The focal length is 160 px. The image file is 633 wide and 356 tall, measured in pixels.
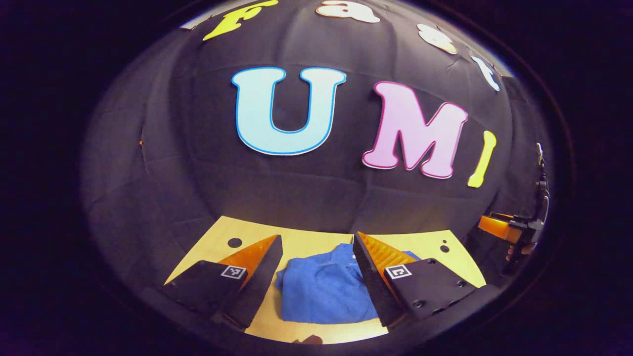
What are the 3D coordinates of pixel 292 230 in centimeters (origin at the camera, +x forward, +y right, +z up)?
(59.9, -9.6, -21.6)

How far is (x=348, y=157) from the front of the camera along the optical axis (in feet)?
1.59

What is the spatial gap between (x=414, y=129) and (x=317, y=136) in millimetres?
315

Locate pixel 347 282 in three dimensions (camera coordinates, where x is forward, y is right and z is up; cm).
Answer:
(35.8, 8.6, -31.8)

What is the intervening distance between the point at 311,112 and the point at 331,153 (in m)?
0.15

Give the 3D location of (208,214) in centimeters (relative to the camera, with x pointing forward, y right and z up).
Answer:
(66.2, -55.7, -18.9)

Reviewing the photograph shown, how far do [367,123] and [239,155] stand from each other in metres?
0.44

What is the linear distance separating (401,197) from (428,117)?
1.120 ft

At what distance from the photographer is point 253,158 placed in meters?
0.51

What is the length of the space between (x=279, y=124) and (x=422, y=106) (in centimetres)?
46.4

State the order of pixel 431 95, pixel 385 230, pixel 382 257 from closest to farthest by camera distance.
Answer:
pixel 382 257 → pixel 431 95 → pixel 385 230

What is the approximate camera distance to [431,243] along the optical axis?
494mm

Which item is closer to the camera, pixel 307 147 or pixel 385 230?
pixel 307 147

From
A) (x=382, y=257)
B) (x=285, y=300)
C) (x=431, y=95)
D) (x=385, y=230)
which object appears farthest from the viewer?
(x=385, y=230)

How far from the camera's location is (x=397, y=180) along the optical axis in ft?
1.65

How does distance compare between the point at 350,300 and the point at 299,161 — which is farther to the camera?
the point at 299,161

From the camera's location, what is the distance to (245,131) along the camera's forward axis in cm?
46.0

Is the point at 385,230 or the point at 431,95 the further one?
the point at 385,230

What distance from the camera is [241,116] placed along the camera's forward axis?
0.43 metres

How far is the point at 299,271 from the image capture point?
366 millimetres

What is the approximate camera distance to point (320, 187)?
0.55 m

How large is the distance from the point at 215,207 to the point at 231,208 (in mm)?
104

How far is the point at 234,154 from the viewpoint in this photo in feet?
1.67
